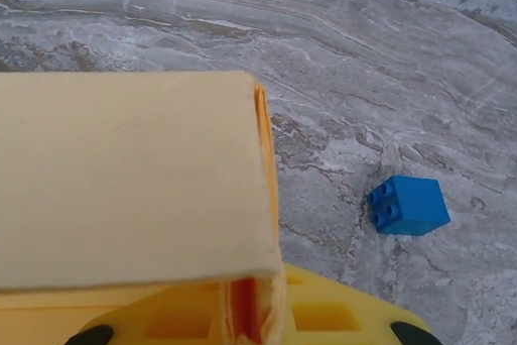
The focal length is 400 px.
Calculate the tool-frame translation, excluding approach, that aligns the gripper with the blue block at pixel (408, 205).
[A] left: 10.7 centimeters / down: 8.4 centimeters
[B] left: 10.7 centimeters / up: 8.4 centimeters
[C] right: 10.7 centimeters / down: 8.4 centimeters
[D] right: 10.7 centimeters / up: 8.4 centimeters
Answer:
C
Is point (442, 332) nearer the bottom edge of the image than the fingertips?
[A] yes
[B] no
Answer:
A
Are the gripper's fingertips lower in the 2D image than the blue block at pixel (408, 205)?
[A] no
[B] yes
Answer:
B
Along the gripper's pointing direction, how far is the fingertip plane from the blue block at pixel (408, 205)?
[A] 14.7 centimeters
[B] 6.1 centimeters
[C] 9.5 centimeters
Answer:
A
